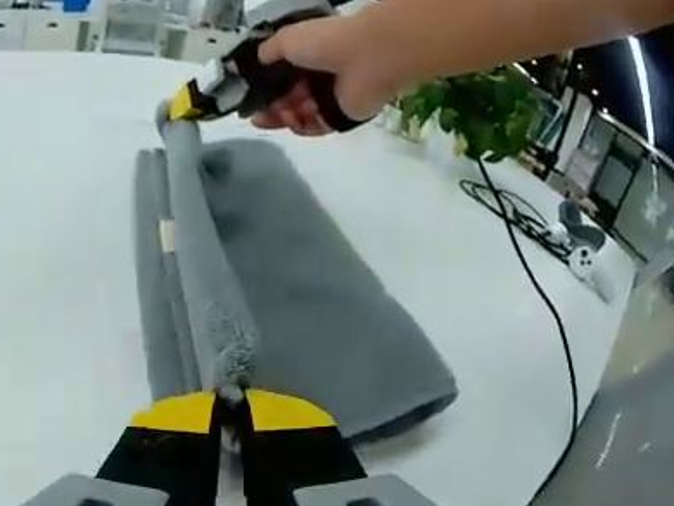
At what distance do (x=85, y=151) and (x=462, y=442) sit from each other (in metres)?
0.438

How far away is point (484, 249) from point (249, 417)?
1.590 ft

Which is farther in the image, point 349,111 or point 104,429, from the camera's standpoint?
point 349,111

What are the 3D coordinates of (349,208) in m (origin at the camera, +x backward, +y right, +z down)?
(-0.440, 0.016, -0.053)

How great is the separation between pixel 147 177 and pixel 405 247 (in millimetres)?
282

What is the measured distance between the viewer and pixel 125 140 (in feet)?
1.210

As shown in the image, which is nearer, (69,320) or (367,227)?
(69,320)

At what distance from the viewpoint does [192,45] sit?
236.6 cm

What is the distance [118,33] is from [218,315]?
9.519ft

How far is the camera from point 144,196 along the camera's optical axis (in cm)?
28.6

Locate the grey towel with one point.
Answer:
(310, 271)

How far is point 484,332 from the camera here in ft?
1.087

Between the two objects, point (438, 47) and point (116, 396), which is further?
point (438, 47)

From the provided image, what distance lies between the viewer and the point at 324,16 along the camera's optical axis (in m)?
0.263

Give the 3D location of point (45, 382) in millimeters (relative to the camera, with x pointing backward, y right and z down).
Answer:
(-130, -137, 69)

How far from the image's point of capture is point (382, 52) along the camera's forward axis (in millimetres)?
208

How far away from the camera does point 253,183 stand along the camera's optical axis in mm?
331

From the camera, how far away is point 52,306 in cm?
16.4
